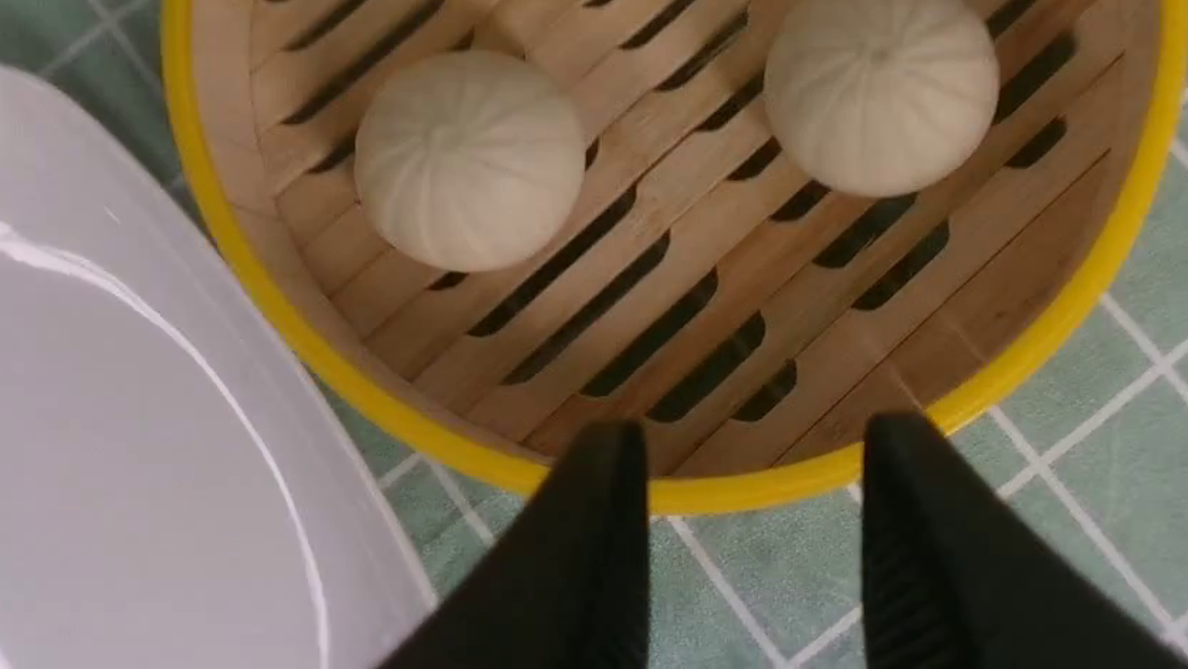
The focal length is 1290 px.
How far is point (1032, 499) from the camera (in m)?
0.32
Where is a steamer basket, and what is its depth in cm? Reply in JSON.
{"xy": [744, 308], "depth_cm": 30.7}
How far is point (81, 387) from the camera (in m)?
0.33
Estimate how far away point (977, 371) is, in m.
0.27
